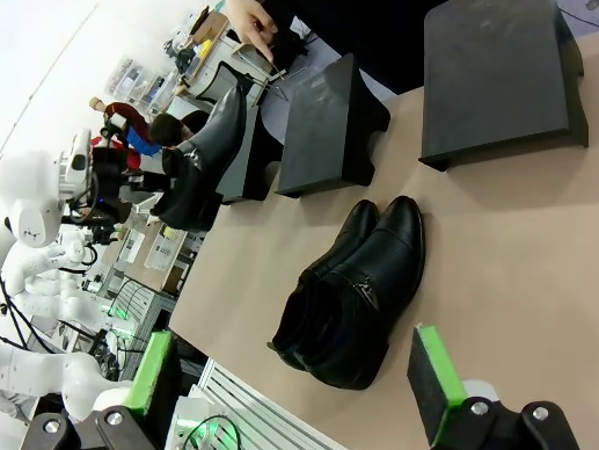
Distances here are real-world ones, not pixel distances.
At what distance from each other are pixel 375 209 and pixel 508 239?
0.757 ft

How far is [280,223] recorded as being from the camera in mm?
913

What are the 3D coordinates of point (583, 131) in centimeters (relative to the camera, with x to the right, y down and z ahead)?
(32.1, -10.4, 39.0)

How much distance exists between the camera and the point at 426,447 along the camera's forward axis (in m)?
0.399

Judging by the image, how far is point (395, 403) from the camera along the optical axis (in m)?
0.463

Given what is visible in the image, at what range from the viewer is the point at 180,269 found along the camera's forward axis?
2047 mm

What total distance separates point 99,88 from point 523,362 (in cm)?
545.0

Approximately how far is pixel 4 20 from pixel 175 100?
2566 mm

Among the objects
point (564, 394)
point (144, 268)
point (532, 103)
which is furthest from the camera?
point (144, 268)

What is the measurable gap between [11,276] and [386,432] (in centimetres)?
190.6

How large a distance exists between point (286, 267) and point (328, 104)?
1.043 feet

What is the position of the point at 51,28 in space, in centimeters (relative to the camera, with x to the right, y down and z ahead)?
(-310.6, -249.9, 424.2)

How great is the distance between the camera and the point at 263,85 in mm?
4722

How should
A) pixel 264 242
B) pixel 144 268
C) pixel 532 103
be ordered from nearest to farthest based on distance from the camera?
pixel 532 103 → pixel 264 242 → pixel 144 268

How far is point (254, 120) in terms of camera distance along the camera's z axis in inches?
41.04

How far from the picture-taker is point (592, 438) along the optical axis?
26.6 cm

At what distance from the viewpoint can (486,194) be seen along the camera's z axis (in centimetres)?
49.7

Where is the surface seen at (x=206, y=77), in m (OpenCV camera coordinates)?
(-1.000, -1.614, 4.312)

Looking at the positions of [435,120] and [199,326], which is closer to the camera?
[435,120]

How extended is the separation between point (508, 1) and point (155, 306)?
197.1 cm

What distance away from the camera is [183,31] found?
16.285ft

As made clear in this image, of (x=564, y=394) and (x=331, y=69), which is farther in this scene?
(x=331, y=69)

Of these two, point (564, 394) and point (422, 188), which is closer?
point (564, 394)
